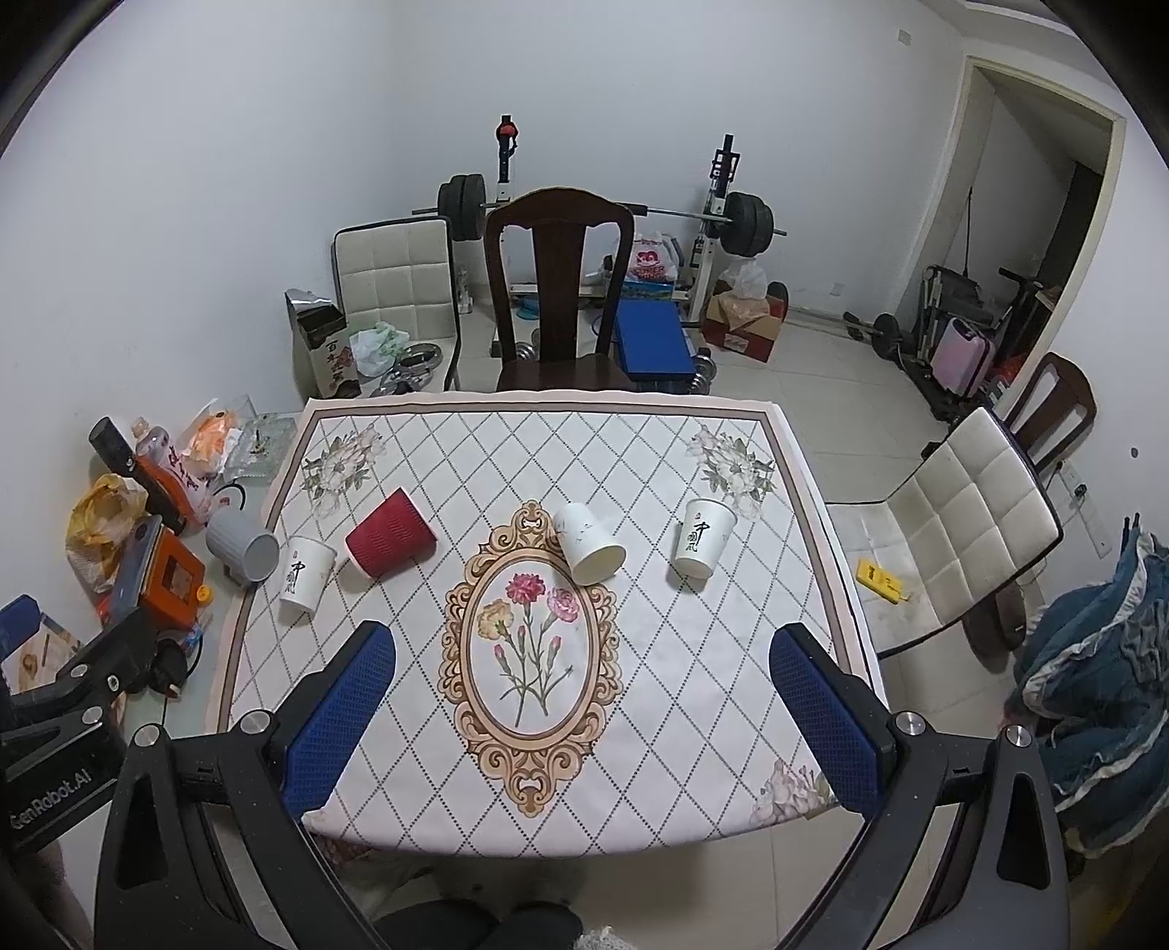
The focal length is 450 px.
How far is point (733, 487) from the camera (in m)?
0.686
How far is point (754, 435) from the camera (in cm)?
76.3
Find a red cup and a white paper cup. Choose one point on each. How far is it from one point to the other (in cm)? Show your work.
Red cup: at (395, 532), depth ~ 52.7 cm
White paper cup: at (594, 555), depth ~ 53.0 cm
Gap across the image ~ 24.7 cm
Depth gap = 53.0 - 52.7 = 0.3 cm
Straight-line distance = sqrt(gap across the image**2 + depth gap**2) = sqrt(24.7**2 + 0.3**2) = 24.7 cm
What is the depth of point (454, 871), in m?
0.754
